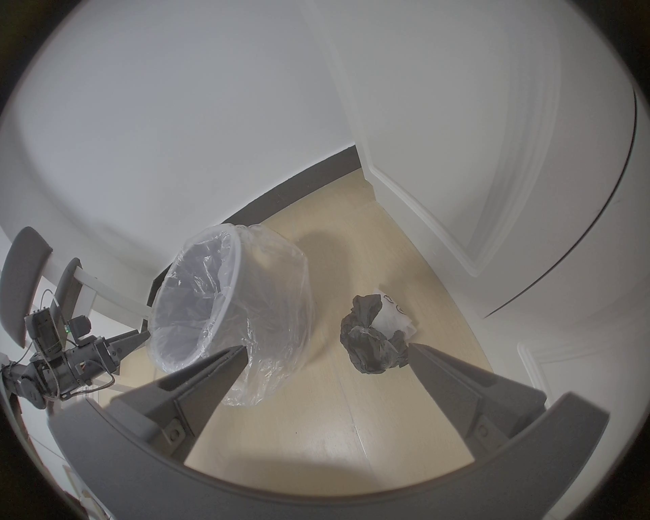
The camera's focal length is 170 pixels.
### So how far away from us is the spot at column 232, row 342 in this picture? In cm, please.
16.1 cm.

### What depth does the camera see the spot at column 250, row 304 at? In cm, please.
18.3 cm.

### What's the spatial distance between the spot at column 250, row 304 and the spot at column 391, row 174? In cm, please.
28.9 cm.

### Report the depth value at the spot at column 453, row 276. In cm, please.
22.9 cm.

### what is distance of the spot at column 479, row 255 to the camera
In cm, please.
15.2 cm.

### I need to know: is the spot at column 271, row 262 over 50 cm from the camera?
No.

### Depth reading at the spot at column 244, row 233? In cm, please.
23.2 cm.

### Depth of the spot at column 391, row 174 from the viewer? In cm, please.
26.9 cm.

